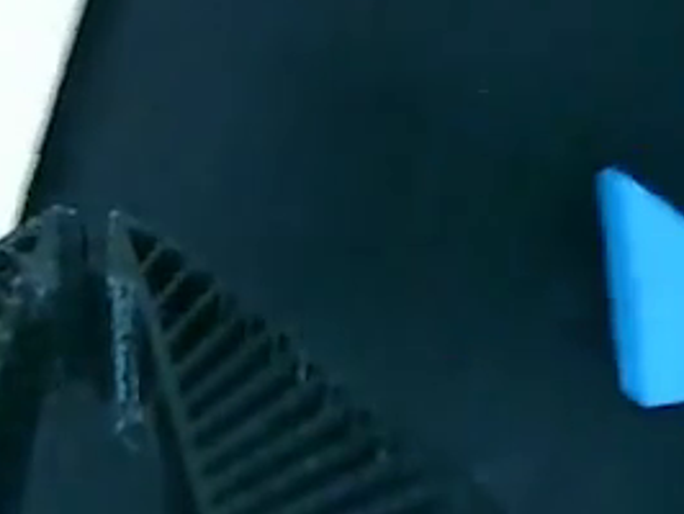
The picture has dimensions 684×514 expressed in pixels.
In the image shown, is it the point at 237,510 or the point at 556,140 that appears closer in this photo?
the point at 237,510

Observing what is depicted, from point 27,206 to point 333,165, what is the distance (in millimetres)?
45

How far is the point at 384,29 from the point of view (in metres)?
0.169

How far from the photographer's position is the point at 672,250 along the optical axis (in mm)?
176

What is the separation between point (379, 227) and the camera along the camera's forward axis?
176 mm

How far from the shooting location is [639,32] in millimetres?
177

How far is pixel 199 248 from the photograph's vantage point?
0.562 ft

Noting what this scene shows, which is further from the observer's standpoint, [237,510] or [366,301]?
[366,301]

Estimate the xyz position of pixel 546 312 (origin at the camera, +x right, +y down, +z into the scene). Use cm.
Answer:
(3.0, 0.8, 18.4)

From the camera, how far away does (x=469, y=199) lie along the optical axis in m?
0.177

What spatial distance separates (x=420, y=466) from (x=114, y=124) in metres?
0.084

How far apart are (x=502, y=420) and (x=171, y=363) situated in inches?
3.51

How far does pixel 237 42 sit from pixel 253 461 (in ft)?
0.272

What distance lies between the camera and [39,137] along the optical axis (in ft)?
0.532

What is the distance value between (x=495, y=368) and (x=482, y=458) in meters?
0.014

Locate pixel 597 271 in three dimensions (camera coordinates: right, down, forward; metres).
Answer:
(0.038, 0.002, 0.184)

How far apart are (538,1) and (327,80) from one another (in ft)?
0.108

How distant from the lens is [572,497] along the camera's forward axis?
0.191 m

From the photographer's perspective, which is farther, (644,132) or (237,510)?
(644,132)

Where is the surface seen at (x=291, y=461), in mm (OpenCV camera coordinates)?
(-4, 16, 98)

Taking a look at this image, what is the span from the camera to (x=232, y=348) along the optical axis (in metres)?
0.109
